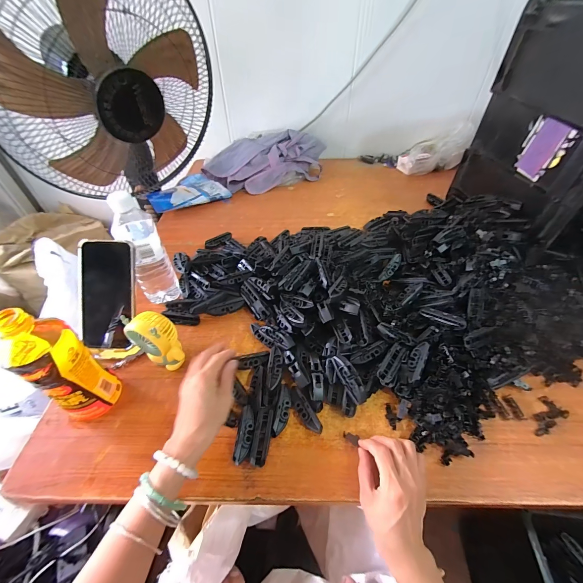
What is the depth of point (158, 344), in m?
0.398
